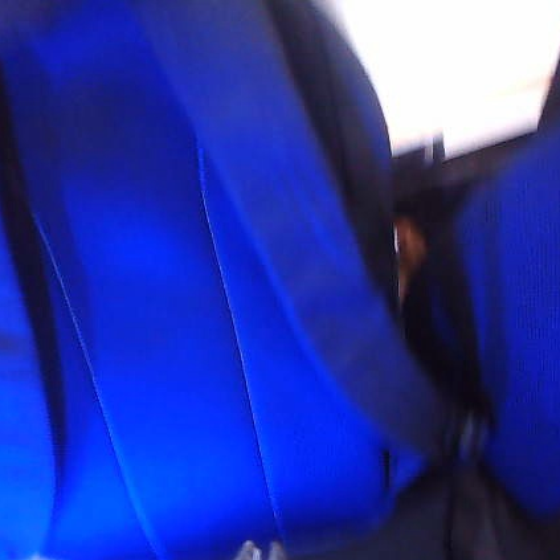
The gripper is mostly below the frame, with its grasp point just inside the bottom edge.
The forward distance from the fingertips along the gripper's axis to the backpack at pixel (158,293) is 26.2 cm.
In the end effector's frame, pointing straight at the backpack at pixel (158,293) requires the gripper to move down.
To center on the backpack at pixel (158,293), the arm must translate left.
